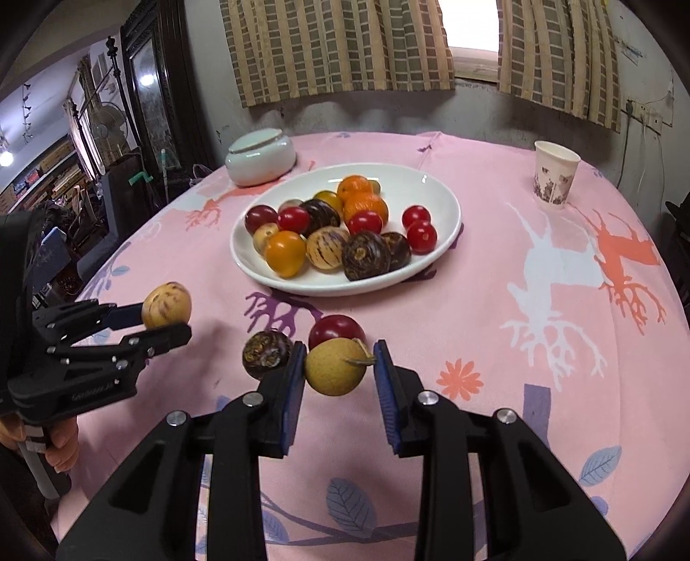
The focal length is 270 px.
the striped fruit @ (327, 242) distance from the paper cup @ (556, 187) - 31.7 centimetres
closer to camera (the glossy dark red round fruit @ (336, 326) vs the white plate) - the glossy dark red round fruit
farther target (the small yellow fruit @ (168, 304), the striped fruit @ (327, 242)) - the striped fruit
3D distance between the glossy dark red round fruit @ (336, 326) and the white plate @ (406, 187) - 23.7 centimetres
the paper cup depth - 25.2 centimetres
